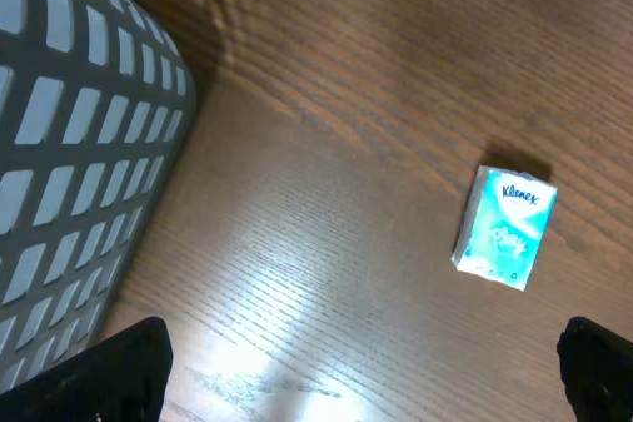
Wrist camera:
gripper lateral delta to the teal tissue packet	Right 9.8 centimetres.
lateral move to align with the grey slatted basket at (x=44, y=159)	Left 11.9 centimetres.
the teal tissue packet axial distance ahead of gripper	16.7 centimetres.
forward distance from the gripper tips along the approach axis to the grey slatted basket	7.1 centimetres.
